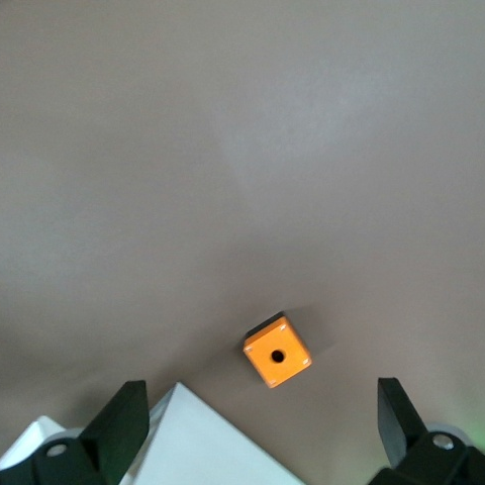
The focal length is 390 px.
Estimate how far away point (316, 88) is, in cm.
58.1
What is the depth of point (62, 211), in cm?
59.5
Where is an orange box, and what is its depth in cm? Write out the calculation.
Location: (273, 348)
Opposite edges: (253, 365), (297, 336)
Size in pixels = sqrt((297 - 253)^2 + (365 - 336)^2) = 53 px
Real size: about 7.9 cm
Distance from the camera = focal length * real size / size in pixels = 390 * 7.9 / 53 = 58.1 cm
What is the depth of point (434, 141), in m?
0.60
